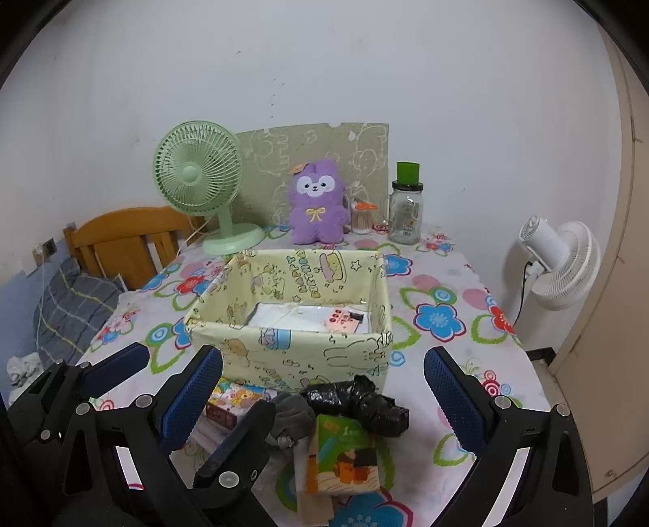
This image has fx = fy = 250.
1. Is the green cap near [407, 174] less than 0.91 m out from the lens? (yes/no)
yes
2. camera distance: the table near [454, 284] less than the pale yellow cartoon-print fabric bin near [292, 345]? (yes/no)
no
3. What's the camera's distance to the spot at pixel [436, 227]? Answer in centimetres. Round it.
~65 cm
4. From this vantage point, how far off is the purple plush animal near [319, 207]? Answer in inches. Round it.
~22 in
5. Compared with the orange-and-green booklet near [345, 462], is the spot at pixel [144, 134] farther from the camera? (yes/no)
yes
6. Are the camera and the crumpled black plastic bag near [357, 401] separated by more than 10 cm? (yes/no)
yes
